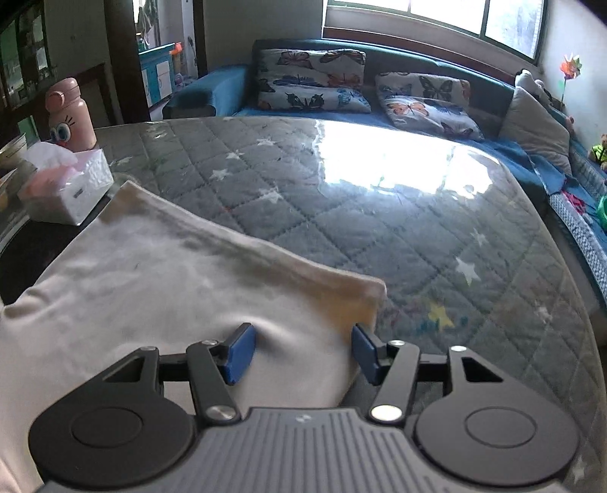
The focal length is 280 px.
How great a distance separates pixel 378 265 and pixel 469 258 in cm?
9.2

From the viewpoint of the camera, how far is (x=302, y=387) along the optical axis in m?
0.15

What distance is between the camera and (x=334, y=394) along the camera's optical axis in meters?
0.14

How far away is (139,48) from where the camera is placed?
2.10 metres

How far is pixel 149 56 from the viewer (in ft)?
6.53

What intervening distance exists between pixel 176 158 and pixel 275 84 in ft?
4.16

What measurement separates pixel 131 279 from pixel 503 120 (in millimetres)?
2083

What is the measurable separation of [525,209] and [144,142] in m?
0.57

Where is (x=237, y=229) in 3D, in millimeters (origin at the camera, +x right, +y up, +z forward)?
(-57, 28, 237)

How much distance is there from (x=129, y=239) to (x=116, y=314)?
81 millimetres

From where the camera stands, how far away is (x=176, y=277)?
19.5 centimetres

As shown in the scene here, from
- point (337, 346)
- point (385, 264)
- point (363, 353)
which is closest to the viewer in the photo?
point (363, 353)

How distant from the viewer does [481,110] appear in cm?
134.7

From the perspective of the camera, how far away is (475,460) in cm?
3.6

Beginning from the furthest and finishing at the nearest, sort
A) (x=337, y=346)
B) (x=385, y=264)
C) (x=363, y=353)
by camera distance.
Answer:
(x=385, y=264)
(x=337, y=346)
(x=363, y=353)

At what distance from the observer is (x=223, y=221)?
9.61 inches

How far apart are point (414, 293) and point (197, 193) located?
226 mm

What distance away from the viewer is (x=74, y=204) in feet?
0.76

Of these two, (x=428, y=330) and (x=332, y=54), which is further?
(x=332, y=54)

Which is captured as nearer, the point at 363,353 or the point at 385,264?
the point at 363,353

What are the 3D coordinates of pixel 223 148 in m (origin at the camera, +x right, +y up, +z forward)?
(-0.106, 0.150, 0.339)

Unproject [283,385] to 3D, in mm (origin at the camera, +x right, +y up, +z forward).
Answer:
(-11, -68, 146)

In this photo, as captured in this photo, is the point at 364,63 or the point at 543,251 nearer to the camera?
the point at 543,251
